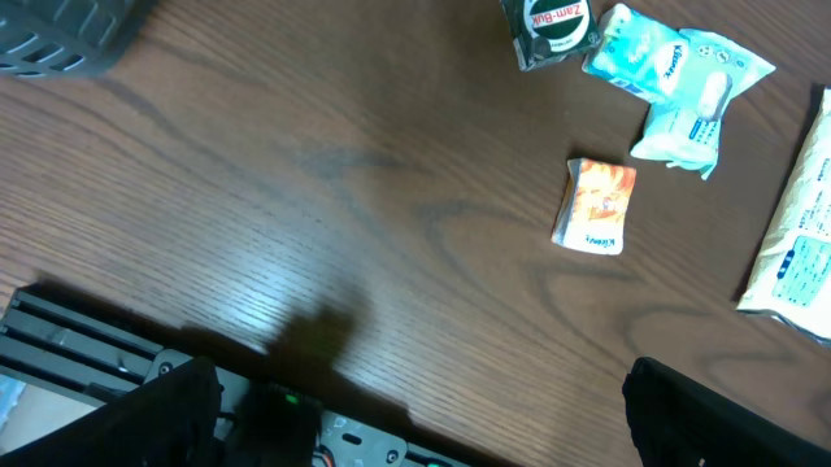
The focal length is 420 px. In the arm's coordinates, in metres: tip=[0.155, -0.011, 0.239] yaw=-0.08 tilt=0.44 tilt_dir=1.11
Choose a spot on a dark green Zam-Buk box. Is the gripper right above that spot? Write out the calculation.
Dark green Zam-Buk box: pixel (555, 33)
Spot straight below the gripper: (364, 259)
Offset right in the image: about 0.146 m
Offset up in the image: about 0.180 m
Image right, in the arm's axes = (cos(yaw), sin(yaw)) = (cos(-0.08), sin(-0.08)) = (0.997, -0.080)
Image up, in the arm's axes = (-sin(yaw), cos(yaw)) = (0.080, 0.997)
Move = offset right * image right + offset up * image up = 0.146 * (0.997, -0.080) + 0.180 * (0.080, 0.997) = (0.160, 0.168) m
Target = tip + move = (0.155, -0.011) + (0.160, 0.168) = (0.315, 0.157) m
Distance to move = sqrt(0.160^2 + 0.168^2) = 0.232 m
Lined up (within 0.02 m)? 0.232 >= 0.02, so no
